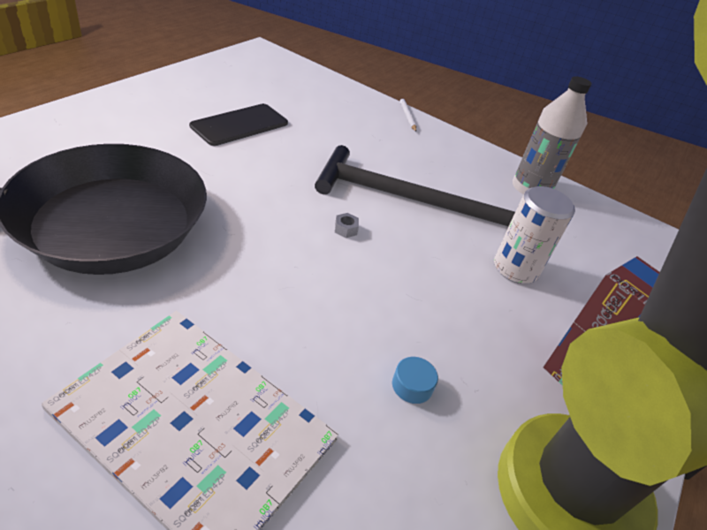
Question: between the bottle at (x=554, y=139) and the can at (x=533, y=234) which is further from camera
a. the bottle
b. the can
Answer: a

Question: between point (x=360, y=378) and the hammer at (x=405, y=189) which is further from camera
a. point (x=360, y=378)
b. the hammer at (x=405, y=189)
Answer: b

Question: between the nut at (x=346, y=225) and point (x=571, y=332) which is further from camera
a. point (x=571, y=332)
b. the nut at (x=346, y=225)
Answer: b

